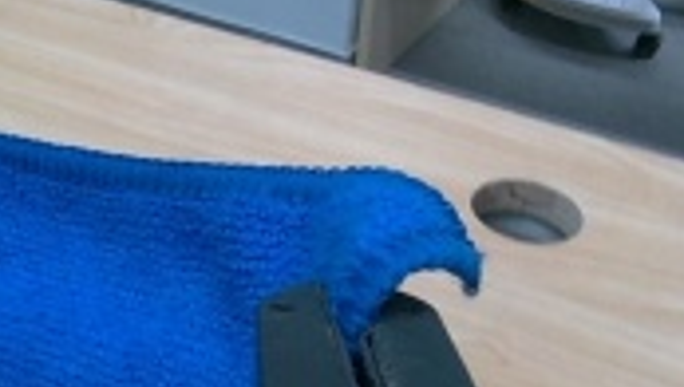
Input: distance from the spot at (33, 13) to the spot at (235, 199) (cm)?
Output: around 46.0 centimeters
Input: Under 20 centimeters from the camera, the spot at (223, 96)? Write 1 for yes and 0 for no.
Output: 0
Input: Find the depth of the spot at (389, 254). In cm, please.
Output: around 10.0 centimeters
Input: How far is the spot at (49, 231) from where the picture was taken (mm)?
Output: around 145 millimeters
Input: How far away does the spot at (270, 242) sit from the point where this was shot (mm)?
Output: around 115 millimeters
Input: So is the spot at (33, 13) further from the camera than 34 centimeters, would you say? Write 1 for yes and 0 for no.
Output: 1
